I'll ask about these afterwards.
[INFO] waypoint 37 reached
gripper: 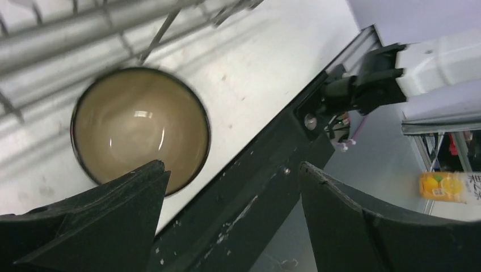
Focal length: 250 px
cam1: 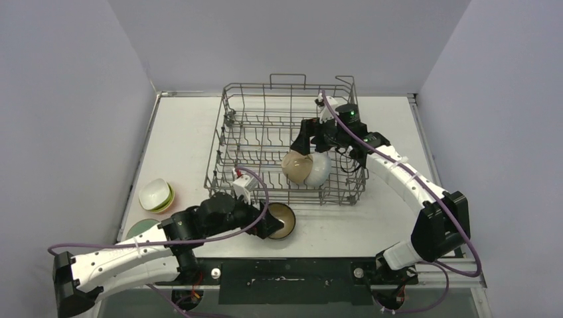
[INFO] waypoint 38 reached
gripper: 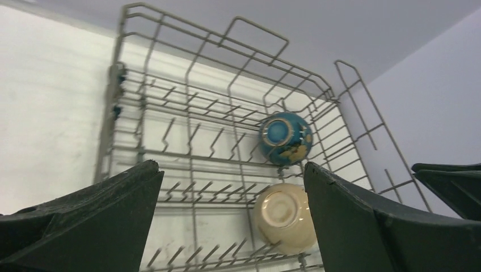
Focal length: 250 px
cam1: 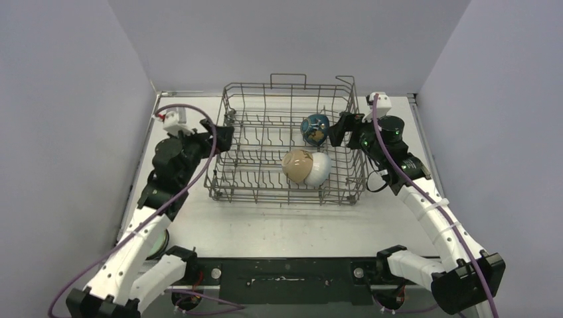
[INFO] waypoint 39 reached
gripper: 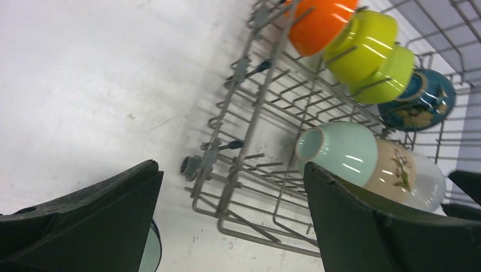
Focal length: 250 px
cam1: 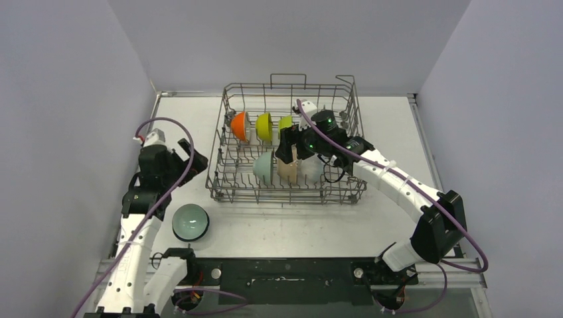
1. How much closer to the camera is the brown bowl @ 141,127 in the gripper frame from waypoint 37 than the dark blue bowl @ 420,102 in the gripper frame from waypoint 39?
14.2 centimetres
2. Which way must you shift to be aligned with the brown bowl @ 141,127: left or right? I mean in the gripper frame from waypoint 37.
left
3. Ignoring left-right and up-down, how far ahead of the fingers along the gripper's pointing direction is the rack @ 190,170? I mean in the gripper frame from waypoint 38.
16.9 centimetres
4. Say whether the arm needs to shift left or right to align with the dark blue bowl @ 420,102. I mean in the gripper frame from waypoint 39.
right
